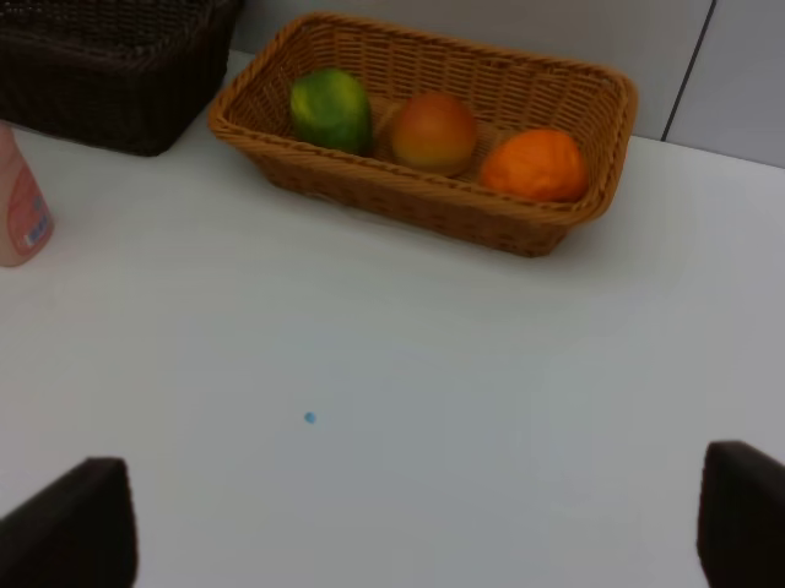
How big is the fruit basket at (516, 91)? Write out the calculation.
Real size: about 28.1 cm
Edges: (233, 81), (620, 175)
Size in pixels = sqrt((620 - 233)^2 + (175 - 81)^2) = 398 px
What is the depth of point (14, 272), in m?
0.496
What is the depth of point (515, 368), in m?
0.470
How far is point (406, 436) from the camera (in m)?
0.432
